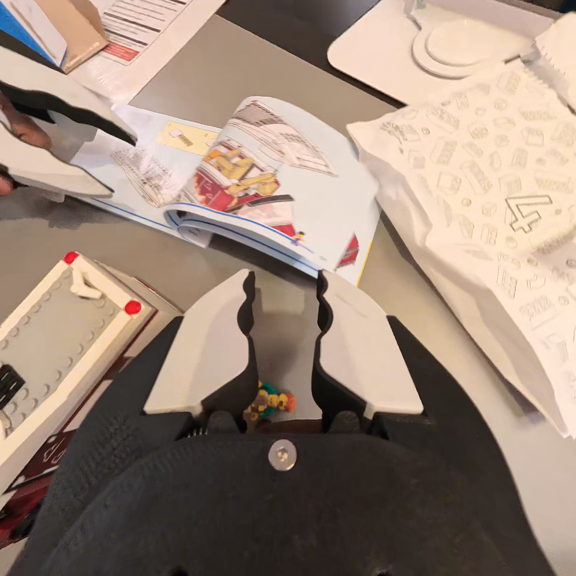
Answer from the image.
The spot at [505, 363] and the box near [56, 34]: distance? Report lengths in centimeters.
59.0 cm
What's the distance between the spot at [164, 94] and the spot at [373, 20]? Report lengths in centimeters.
25.2 cm
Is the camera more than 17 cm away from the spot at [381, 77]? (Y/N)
Y
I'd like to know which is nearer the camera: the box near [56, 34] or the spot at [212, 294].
the spot at [212, 294]
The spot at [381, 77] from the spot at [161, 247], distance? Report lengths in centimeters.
27.8 cm
